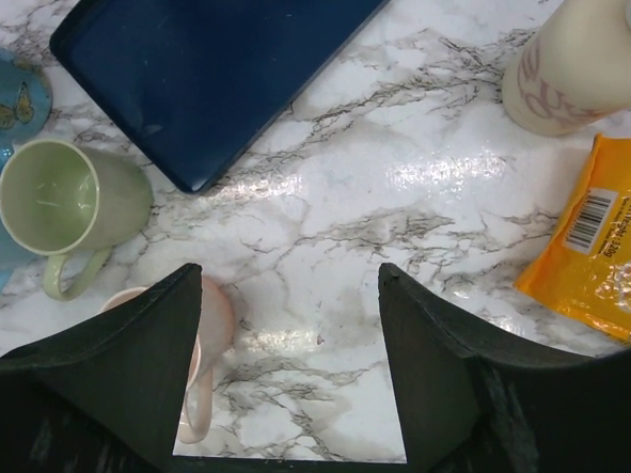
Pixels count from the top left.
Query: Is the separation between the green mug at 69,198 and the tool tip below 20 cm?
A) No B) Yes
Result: A
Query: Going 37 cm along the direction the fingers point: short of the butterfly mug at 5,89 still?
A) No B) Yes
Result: A
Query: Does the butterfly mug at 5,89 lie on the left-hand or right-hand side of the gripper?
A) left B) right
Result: A
